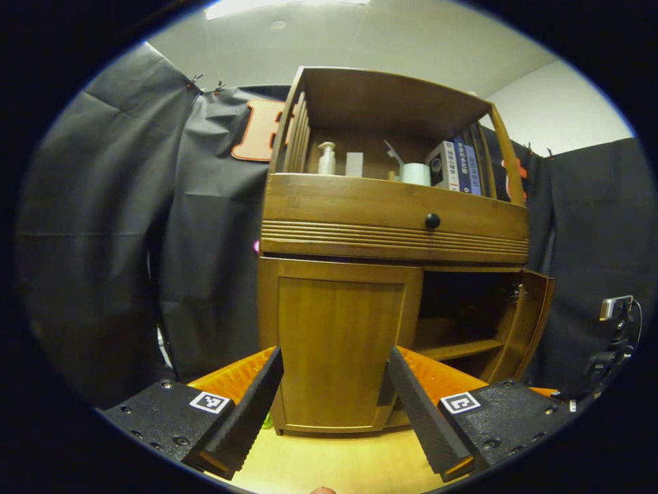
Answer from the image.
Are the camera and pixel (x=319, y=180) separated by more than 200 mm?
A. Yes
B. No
A
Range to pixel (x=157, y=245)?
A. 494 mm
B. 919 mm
A
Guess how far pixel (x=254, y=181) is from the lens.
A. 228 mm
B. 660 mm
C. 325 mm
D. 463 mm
B
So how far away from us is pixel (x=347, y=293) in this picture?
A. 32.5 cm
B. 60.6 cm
A
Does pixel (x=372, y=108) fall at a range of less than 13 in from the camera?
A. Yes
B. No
B
